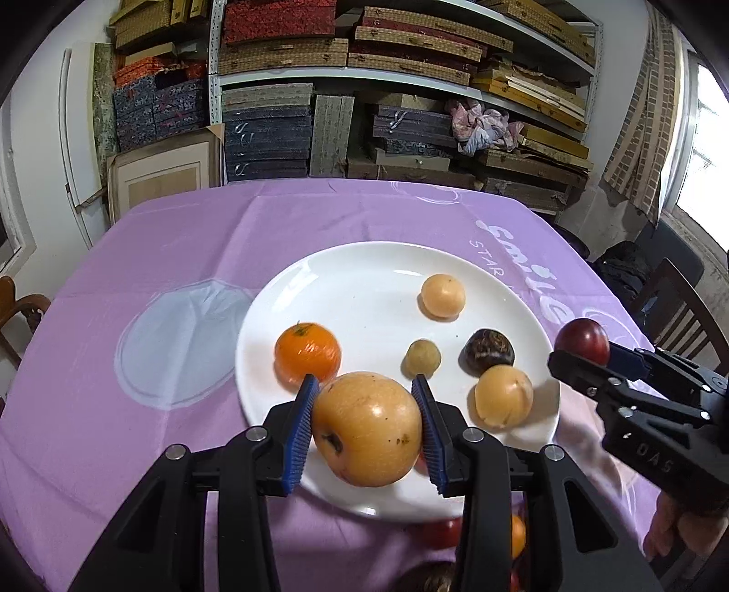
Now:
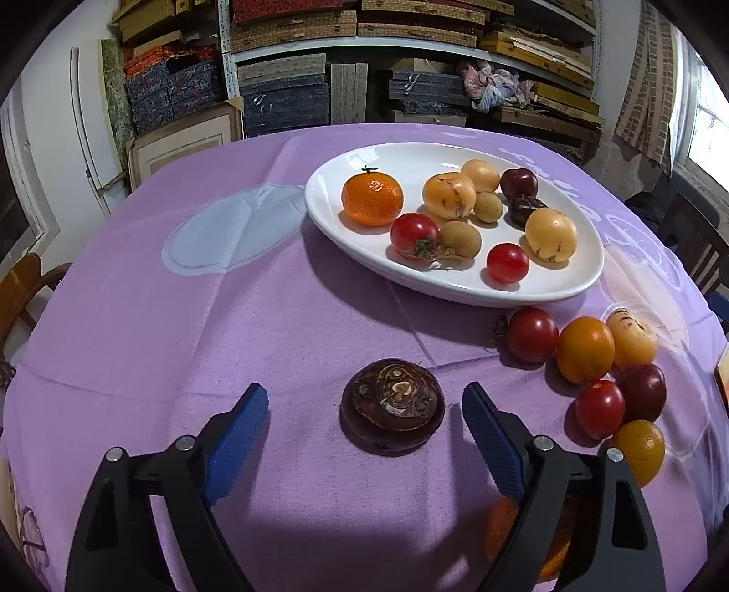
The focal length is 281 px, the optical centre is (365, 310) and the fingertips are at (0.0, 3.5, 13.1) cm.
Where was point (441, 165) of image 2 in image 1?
[401, 272]
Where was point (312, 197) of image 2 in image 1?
[243, 342]
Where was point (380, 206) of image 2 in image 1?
[314, 369]
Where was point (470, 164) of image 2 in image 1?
[433, 282]
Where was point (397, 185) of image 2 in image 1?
[335, 343]
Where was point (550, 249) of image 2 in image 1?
[496, 419]
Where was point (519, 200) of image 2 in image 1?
[478, 345]
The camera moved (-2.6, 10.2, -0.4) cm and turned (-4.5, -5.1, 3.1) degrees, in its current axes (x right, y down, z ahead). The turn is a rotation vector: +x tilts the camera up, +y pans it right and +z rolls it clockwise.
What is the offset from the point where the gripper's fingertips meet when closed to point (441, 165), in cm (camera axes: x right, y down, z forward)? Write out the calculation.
In image 1: (401, 272)
Lens distortion: too large to triangulate
Estimated depth ≈ 28.5 cm
Right of the camera ≈ 8.7 cm
Down from the camera ≈ -16.7 cm
From the fingertips = (right, down, depth) − fingertips = (8.7, -16.7, 28.5) − (0.0, 3.5, 13.1) = (8.7, -20.2, 15.4) cm
Between the fingers? no
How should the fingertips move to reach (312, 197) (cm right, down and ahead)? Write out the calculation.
In image 1: (243, 342)
Lens distortion: too large to triangulate
Estimated depth ≈ 19.0 cm
Right of the camera ≈ -3.9 cm
Down from the camera ≈ -8.2 cm
From the fingertips = (right, down, depth) − fingertips = (-3.9, -8.2, 19.0) − (0.0, 3.5, 13.1) = (-3.9, -11.7, 5.9) cm
Between the fingers? no
